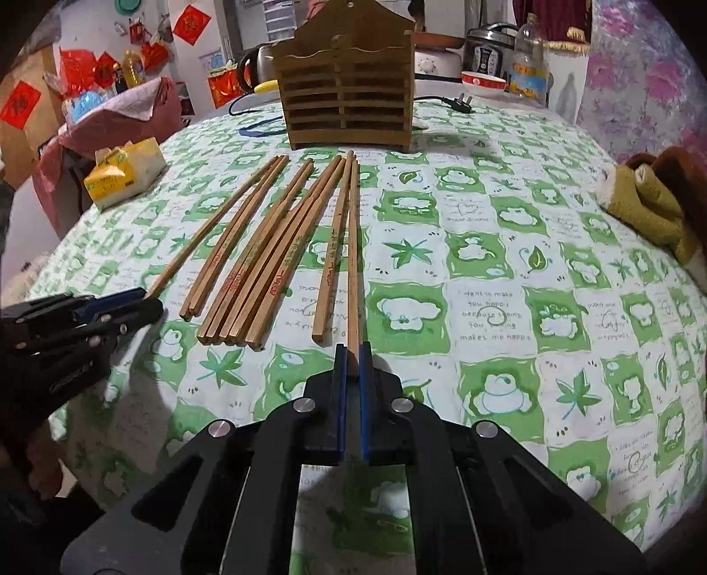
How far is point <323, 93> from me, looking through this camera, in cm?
about 23.3cm
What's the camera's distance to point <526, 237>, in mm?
about 167mm
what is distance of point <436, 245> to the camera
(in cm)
about 16.8cm
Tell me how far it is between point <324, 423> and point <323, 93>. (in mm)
about 289mm
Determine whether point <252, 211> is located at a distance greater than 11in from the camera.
no
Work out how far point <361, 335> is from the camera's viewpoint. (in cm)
about 13.3cm
